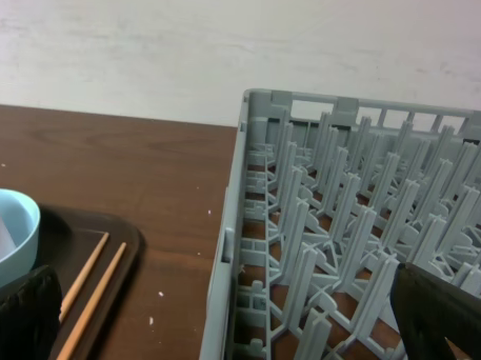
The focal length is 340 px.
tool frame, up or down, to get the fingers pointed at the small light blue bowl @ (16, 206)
down
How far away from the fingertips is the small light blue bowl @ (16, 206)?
roughly 29.0 cm
